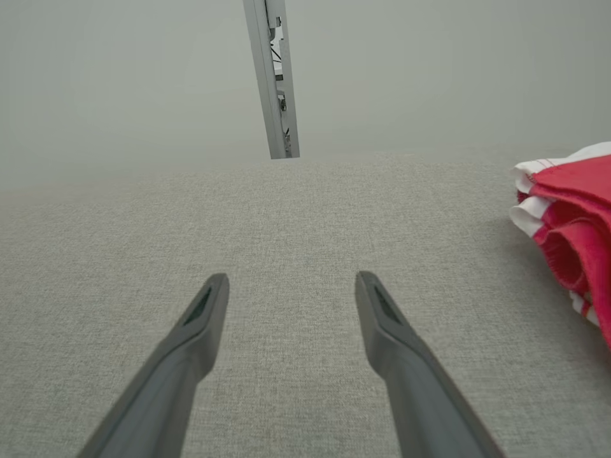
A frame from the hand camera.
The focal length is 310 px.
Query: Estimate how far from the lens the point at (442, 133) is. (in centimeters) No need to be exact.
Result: 62 cm
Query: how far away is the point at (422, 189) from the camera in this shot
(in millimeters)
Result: 298 mm
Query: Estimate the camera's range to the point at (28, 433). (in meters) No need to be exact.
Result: 0.15 m
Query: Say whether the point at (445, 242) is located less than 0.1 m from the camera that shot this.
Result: nope
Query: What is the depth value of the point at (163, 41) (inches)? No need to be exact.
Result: 21 in
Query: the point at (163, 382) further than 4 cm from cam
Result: yep
